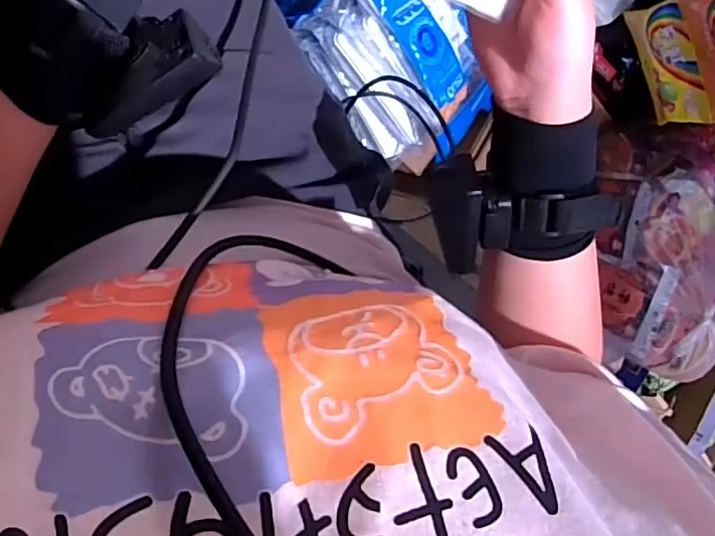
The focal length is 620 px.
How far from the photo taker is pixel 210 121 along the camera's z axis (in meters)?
0.384

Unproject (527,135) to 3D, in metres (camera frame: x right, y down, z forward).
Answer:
(0.096, -0.070, 0.330)

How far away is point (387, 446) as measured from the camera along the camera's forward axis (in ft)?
0.647

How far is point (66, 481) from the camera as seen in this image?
16.5 cm

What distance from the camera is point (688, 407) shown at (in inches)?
61.42

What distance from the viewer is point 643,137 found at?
3.128ft

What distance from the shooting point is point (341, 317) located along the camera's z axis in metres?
0.234

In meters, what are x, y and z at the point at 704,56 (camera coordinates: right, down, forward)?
(0.458, -0.246, 0.670)

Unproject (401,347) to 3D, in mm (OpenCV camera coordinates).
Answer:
(17, 29, 225)

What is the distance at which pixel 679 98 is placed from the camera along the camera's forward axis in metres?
0.732

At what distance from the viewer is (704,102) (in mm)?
710

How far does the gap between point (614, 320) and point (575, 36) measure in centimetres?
74.1

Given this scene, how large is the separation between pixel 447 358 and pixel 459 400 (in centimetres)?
1.9

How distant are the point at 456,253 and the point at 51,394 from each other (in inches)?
9.31

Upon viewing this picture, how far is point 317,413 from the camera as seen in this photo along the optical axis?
204 millimetres
